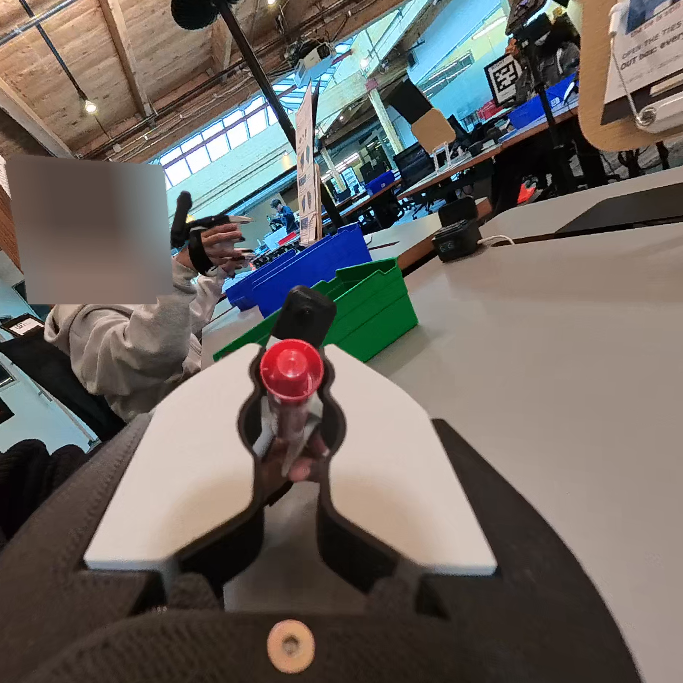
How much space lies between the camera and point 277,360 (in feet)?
0.367

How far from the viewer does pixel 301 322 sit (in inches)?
13.53

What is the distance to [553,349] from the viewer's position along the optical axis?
38.3cm

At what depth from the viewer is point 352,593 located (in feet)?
0.804

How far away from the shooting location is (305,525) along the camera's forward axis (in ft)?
1.061

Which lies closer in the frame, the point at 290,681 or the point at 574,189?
the point at 290,681

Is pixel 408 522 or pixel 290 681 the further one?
pixel 408 522

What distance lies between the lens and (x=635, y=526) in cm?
21.1

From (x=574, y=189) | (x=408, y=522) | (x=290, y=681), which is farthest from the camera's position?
(x=574, y=189)

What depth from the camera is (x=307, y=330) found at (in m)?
0.346

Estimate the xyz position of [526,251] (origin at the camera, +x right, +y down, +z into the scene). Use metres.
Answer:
(0.268, -0.128, 0.643)

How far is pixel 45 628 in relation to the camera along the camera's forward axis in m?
0.047

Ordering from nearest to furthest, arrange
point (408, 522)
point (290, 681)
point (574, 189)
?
point (290, 681) → point (408, 522) → point (574, 189)

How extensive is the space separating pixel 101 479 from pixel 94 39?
17.661ft

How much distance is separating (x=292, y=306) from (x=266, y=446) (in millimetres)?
137

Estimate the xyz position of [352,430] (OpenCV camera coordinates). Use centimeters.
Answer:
(0.2, 2.1, 9.2)

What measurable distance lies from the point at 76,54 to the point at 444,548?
5463 millimetres

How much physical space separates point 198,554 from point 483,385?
358mm

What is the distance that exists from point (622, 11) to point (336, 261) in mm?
626

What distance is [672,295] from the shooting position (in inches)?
14.58

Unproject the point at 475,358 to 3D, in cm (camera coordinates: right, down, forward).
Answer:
(13.6, 2.1, 43.6)

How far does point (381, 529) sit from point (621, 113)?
1.308ft

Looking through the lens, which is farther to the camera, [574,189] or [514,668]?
[574,189]
